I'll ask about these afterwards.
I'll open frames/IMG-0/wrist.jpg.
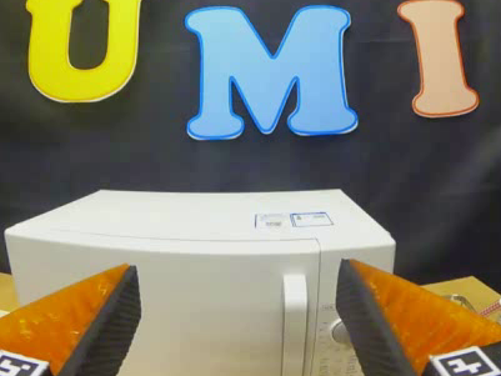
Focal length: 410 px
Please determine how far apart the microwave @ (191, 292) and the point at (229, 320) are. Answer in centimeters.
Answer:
roughly 4.8 centimetres
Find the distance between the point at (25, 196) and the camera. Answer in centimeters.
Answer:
roughly 80.9 centimetres
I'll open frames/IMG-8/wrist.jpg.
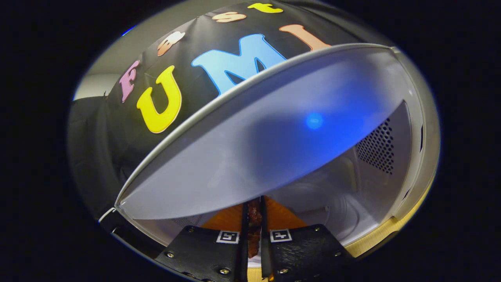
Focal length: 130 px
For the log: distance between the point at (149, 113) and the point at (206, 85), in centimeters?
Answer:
roughly 33.4 centimetres
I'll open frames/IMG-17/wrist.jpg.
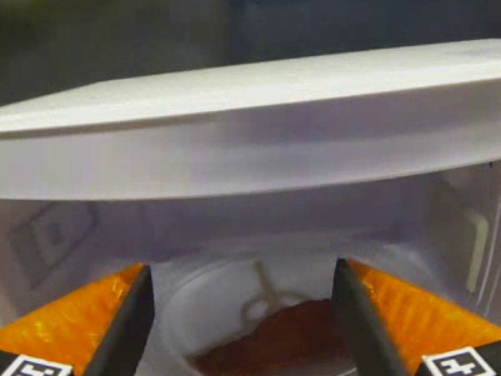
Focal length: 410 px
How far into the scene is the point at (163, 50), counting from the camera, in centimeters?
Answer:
roughly 49.4 centimetres
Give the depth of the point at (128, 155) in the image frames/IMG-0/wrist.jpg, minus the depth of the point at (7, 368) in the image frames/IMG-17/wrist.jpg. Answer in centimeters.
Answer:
72.6 centimetres
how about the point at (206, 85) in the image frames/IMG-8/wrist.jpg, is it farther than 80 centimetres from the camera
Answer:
no
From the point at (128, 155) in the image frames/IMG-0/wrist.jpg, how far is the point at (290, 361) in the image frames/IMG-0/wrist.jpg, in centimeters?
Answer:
roughly 57.8 centimetres
